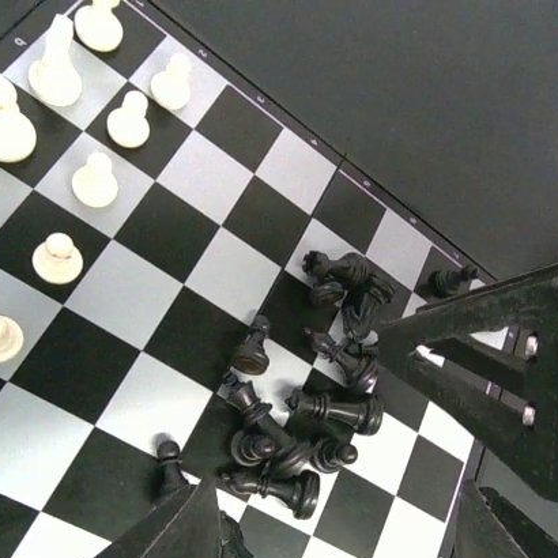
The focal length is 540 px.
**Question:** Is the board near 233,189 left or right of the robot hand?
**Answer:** left

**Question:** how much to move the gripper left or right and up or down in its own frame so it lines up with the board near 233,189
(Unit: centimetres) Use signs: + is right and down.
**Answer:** [-4.8, -2.6]

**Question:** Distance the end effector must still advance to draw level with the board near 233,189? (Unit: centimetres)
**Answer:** 16.3

